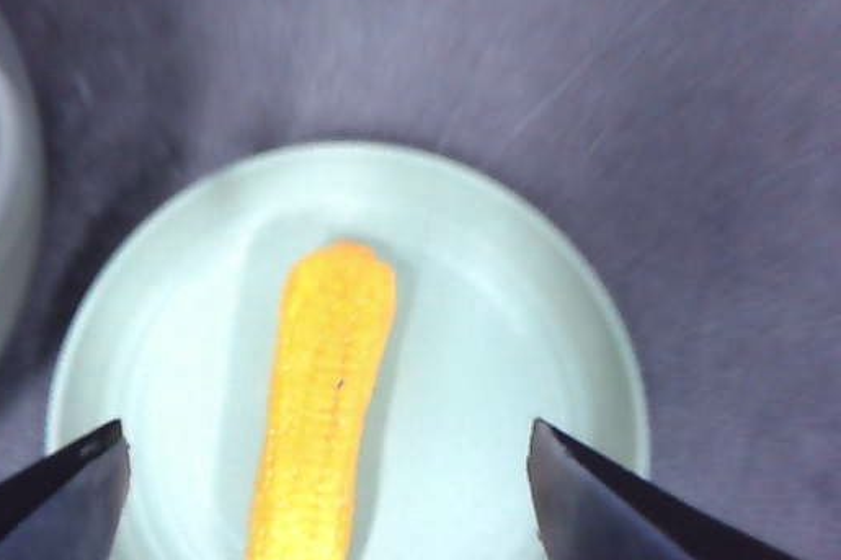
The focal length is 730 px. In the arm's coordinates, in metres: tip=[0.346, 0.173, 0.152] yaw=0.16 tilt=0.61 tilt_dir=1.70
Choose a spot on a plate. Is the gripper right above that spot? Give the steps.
Plate: at (516, 350)
Going straight down, the gripper lands at: (320, 453)
Gap right in the picture ≈ 0.073 m
Gap up in the picture ≈ 0.040 m
Picture right, in the arm's axes = (cos(yaw), sin(yaw)) = (cos(0.16), sin(0.16)) = (0.987, 0.159)
Picture up, in the arm's axes = (-sin(yaw), cos(yaw)) = (-0.159, 0.987)
Move = gap right · picture right + gap up · picture up = 0.073 · (0.987, 0.159) + 0.040 · (-0.159, 0.987) = (0.066, 0.051) m
New position = tip + move = (0.346, 0.173) + (0.066, 0.051) = (0.412, 0.224) m
Length of the move = √(0.066² + 0.051²) = 0.083 m
Lined up (within 0.02 m)? 0.083 ≥ 0.02, so no
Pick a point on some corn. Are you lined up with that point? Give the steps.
Corn: at (322, 435)
Going straight down, the gripper lands at: (320, 453)
Gap right in the picture ≈ 0.000 m
Gap up in the picture ≈ 0.006 m
Picture right, in the arm's axes = (cos(yaw), sin(yaw)) = (cos(0.16), sin(0.16)) = (0.987, 0.159)
Picture up, in the arm's axes = (-sin(yaw), cos(yaw)) = (-0.159, 0.987)
Move = gap right · picture right + gap up · picture up = 0.000 · (0.987, 0.159) + 0.006 · (-0.159, 0.987) = (-0.001, 0.006) m
New position = tip + move = (0.346, 0.173) + (-0.001, 0.006) = (0.345, 0.179) m
Length of the move = √((-0.001)² + 0.006²) = 0.006 m
Lined up (within 0.02 m)? 0.006 < 0.02, so yes
